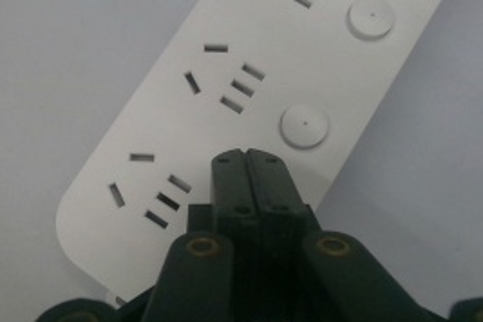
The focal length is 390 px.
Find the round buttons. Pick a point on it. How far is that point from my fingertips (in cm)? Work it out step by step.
Where the fingertips would meet: pixel (233, 180), depth: about 11.2 cm
Round buttons: pixel (306, 127), depth: about 11.9 cm
Forward = object depth - fingertip depth = 11.9 - 11.2 = 0.7 cm
Right of the fingertips: about 2.3 cm
Down from the fingertips: about -1.6 cm
Total distance = sqrt(forward^2 + right^2 + down^2) = sqrt(0.7^2 + 2.3^2 + (-1.6)^2) = 2.9 cm
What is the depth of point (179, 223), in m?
0.117
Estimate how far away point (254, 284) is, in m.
0.073
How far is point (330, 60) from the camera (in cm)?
12.4
